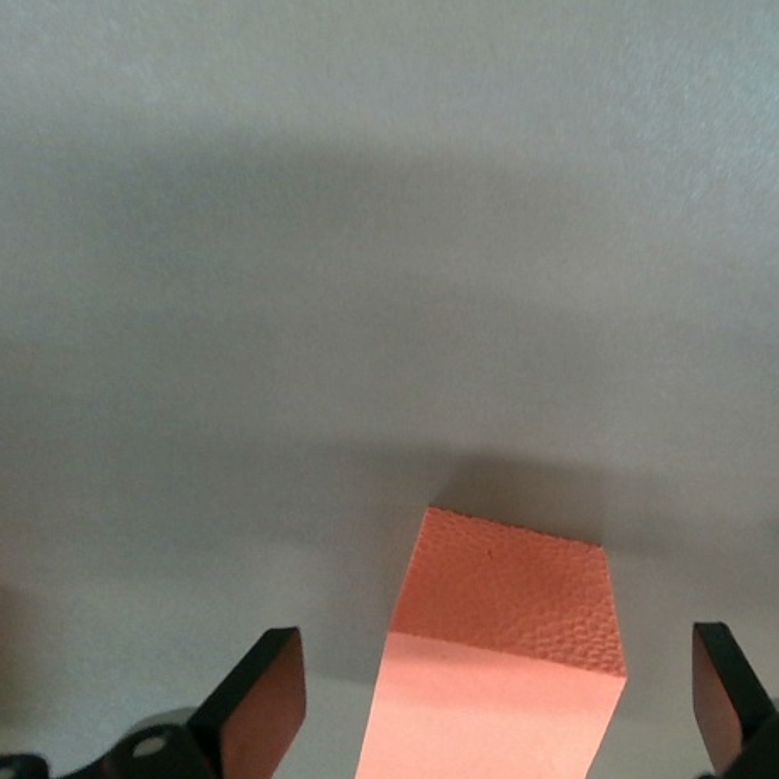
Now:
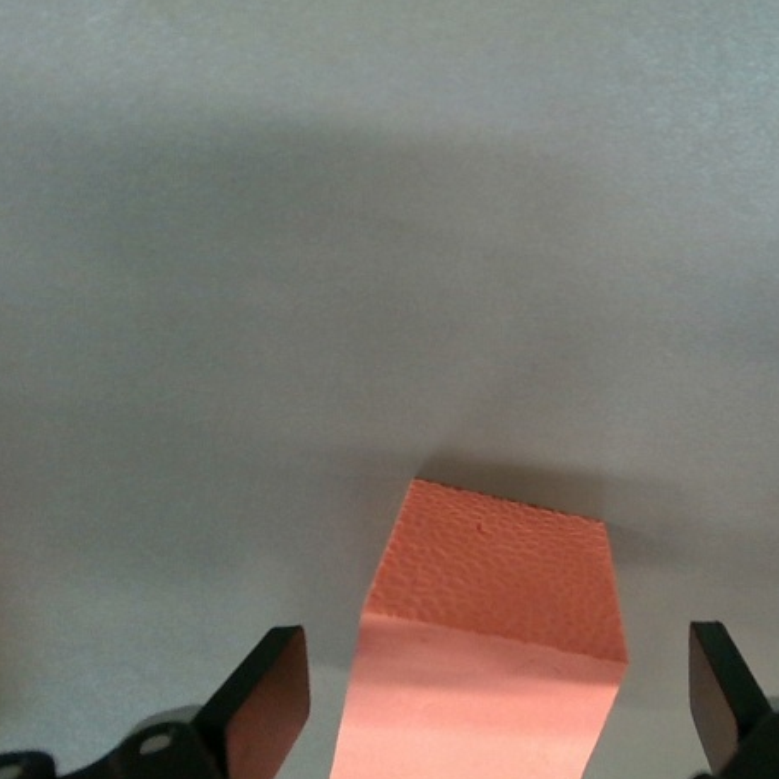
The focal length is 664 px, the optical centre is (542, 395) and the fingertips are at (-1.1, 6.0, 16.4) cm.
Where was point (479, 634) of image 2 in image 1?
[493, 652]
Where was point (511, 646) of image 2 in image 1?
[521, 663]
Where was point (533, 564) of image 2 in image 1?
[540, 587]
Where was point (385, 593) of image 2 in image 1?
[407, 614]
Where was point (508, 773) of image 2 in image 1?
out of view
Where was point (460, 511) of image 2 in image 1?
[472, 537]
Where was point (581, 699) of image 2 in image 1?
[584, 711]
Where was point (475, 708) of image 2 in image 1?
[488, 719]
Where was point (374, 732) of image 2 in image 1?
[394, 742]
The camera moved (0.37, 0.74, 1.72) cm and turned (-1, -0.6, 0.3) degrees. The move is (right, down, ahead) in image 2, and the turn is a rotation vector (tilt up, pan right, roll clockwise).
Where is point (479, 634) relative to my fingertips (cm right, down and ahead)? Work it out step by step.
Same point in image 1: (493, 652)
Lens distortion: small
Without the rotation = (493, 652) rotated by (1, 0.6, -0.3) degrees = (502, 639)
Disparity in x = 502 - 479 = 23 px
Pixels from centre = 502 - 542 = -40 px
Depth = (focal length * move right - pixels from centre * move ahead) / disparity = (664 * 0.37 - (-40) * 1.72) / 23 = (245.68 - (-68.8)) / 23 = 314.48 / 23 = 13.7 cm
Right of the camera = (x - centre x) * depth / focal length = (479 - 542) * 13.7 / 664 = -1.3 cm
Down from the camera = (y - centre y) * depth / focal length = (634 - 395) * 13.7 / 664 = 4.9 cm
From the fingertips = (right, down, depth) - fingertips = (-1.3, 4.9, 13.7) - (-1.1, 6.0, 16.4) = (-0.2, -1.1, -2.7) cm
Is that point where the fingertips would close? maybe
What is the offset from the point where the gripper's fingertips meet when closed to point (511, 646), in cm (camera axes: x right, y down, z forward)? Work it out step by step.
Same point in image 1: (521, 663)
Lens distortion: small
Without the rotation = (521, 663) rotated by (1, 0.6, -0.3) degrees = (529, 650)
Disparity in x = 529 - 511 = 18 px
Pixels from centre = 529 - 542 = -13 px
Depth = (focal length * move right - pixels from centre * move ahead) / disparity = (664 * 0.37 - (-13) * 1.72) / 18 = (245.68 - (-22.36)) / 18 = 268.04 / 18 = 14.9 cm
Right of the camera = (x - centre x) * depth / focal length = (511 - 542) * 14.9 / 664 = -0.7 cm
Down from the camera = (y - centre y) * depth / focal length = (646 - 395) * 14.9 / 664 = 5.6 cm
From the fingertips = (right, down, depth) - fingertips = (-0.7, 5.6, 14.9) - (-1.1, 6.0, 16.4) = (0.4, -0.4, -1.5) cm
Is that point where the fingertips would close? yes
